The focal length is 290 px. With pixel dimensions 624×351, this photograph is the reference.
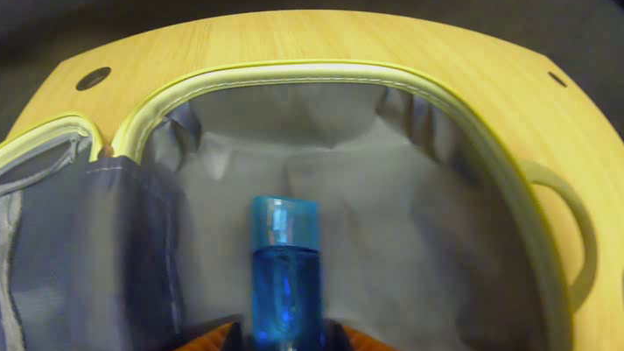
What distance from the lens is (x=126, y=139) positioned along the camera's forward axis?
133 millimetres

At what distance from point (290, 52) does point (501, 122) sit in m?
0.288

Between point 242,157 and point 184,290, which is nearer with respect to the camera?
point 184,290

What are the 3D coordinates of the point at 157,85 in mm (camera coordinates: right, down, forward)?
(-176, -128, 281)

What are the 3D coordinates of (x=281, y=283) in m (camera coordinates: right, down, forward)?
(-0.014, 0.059, 0.125)

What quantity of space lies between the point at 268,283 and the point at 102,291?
0.261ft

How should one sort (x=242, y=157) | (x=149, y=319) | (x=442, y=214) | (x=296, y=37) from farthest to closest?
1. (x=296, y=37)
2. (x=242, y=157)
3. (x=442, y=214)
4. (x=149, y=319)

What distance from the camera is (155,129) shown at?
158mm

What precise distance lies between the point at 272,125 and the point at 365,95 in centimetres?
7.2

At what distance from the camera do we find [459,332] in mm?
132

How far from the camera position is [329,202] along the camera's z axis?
0.197 metres

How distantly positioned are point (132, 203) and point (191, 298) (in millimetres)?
74

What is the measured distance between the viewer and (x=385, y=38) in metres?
0.380

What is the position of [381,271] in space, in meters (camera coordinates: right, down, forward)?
(0.044, 0.067, 0.161)

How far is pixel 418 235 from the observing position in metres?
0.174

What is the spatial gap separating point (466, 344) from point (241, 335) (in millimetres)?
140

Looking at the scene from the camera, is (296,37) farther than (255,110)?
Yes

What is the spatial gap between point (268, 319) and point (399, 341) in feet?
0.270

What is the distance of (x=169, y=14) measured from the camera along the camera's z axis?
350mm

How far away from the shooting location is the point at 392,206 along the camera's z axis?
191 millimetres

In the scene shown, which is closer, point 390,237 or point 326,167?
point 390,237

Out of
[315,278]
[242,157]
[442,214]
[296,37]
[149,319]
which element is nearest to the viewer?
[149,319]

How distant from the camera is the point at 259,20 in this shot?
1.266ft
